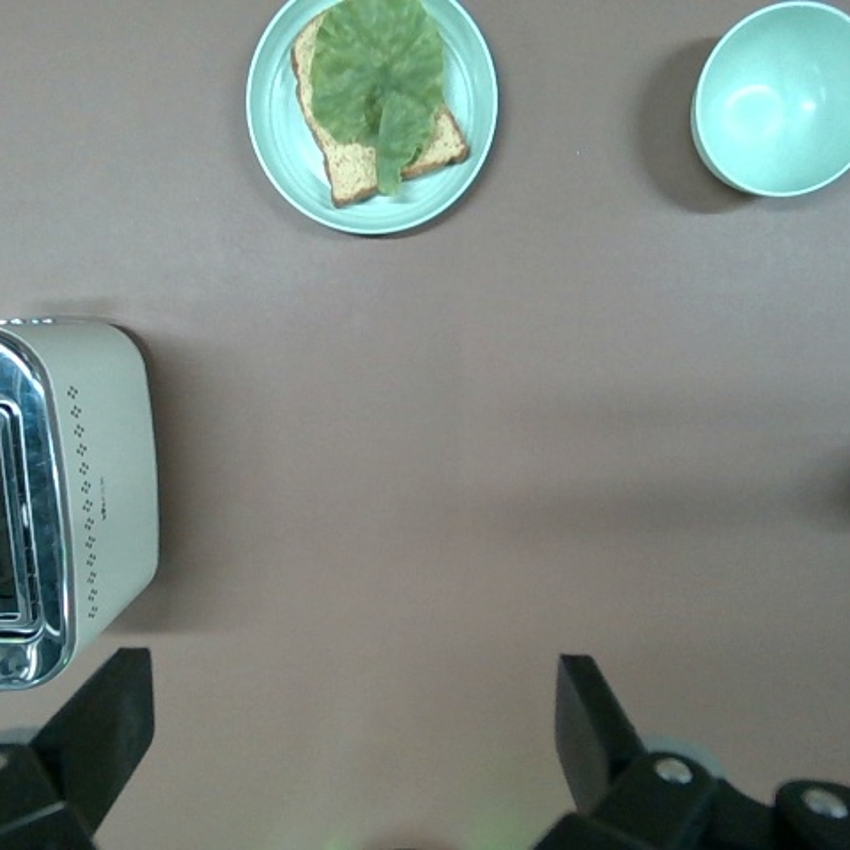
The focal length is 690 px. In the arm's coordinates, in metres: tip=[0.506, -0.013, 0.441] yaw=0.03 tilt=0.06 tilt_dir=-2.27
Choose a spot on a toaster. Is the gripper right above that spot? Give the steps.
Toaster: pixel (25, 411)
Where the gripper would land: (406, 436)
Offset right in the image ≈ -0.236 m
Offset up in the image ≈ 0.045 m
Image right, in the arm's axes = (cos(yaw), sin(yaw)) = (cos(0.03), sin(0.03)) = (1.000, 0.030)
Image up, in the arm's axes = (-sin(yaw), cos(yaw)) = (-0.030, 1.000)
Move = offset right × image right + offset up × image up = -0.236 × (1.000, 0.030) + 0.045 × (-0.030, 1.000) = (-0.237, 0.038) m
New position = tip + move = (0.506, -0.013) + (-0.237, 0.038) = (0.269, 0.025) m
Distance to move = √((-0.237)² + 0.038²) = 0.240 m
Lined up (within 0.02 m)? 0.240 ≥ 0.02, so no
